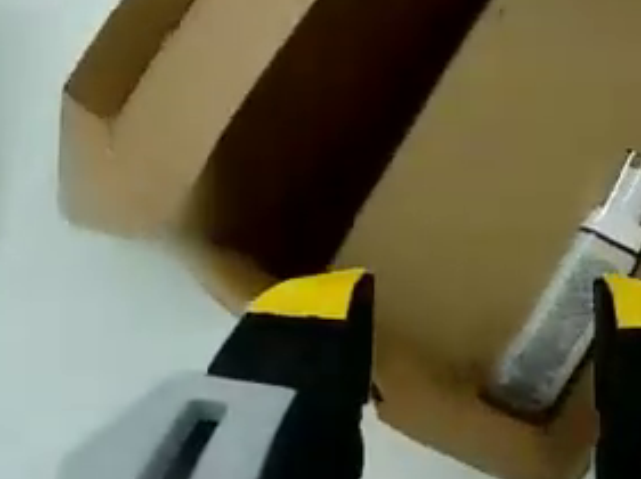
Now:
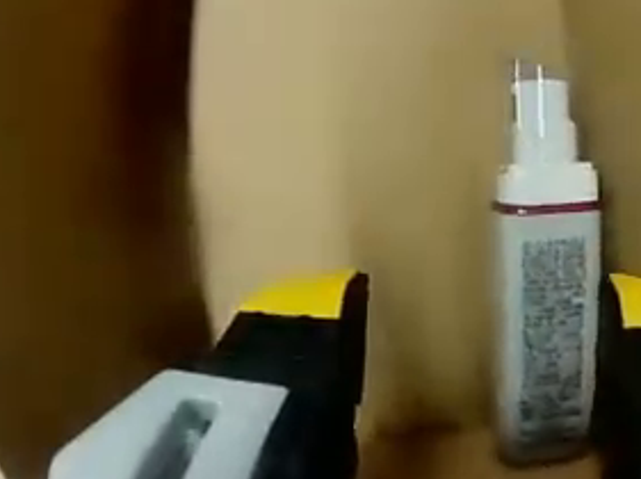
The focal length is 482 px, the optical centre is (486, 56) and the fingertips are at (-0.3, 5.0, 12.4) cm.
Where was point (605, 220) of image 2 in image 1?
[637, 266]
